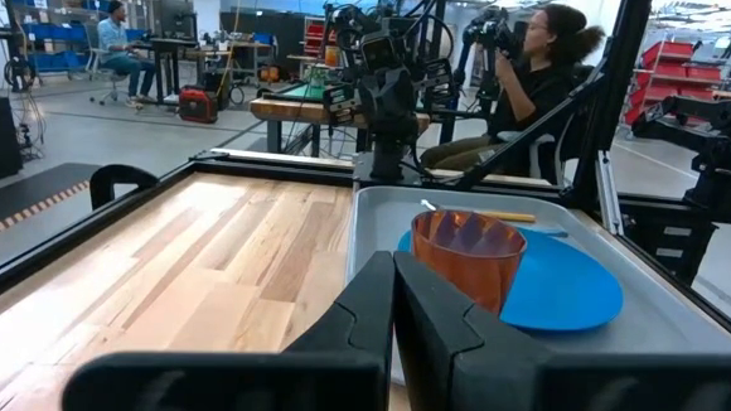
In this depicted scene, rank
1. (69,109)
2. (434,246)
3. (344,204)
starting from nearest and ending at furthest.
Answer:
(434,246) < (344,204) < (69,109)

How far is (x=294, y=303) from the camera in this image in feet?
1.377

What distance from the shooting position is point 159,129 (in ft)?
14.655

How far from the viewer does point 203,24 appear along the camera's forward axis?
480.1cm

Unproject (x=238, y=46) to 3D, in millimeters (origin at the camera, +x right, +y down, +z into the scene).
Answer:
(-1528, -1918, 4837)

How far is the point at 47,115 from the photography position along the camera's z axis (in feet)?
15.116

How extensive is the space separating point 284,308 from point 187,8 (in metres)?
5.312

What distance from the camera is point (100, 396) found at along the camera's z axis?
0.114ft

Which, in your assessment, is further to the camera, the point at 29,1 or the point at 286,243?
the point at 29,1

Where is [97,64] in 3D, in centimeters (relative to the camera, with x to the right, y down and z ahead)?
(-321.4, -168.4, 476.3)

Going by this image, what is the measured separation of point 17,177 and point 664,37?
6212 mm

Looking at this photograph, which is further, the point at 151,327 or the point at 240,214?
the point at 240,214

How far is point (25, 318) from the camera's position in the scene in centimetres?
36.3

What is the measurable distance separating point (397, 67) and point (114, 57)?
5.396m

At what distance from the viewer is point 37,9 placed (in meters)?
4.238

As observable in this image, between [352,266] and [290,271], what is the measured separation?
0.081 meters

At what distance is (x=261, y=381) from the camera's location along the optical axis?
35 mm

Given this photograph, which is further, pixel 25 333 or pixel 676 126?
pixel 676 126

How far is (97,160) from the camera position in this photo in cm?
338.8

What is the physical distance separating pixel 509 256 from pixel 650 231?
61.8 cm

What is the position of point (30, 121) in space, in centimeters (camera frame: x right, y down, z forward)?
(-313.2, -78.3, 370.6)

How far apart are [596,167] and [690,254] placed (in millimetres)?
251

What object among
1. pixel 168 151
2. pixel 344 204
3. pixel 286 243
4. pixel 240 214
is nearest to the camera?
pixel 286 243
